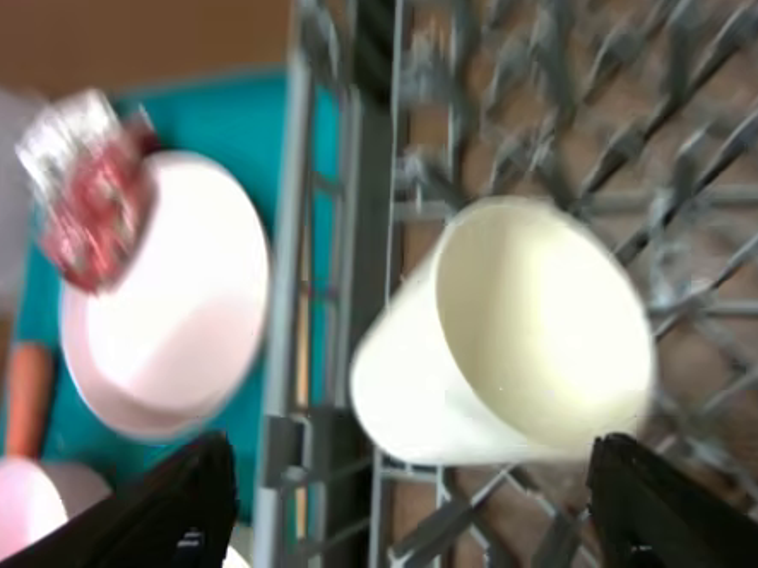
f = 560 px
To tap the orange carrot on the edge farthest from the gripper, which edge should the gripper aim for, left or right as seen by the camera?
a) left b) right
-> a
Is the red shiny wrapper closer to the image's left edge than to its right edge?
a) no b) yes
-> b
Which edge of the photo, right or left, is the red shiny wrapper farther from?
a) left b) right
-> b
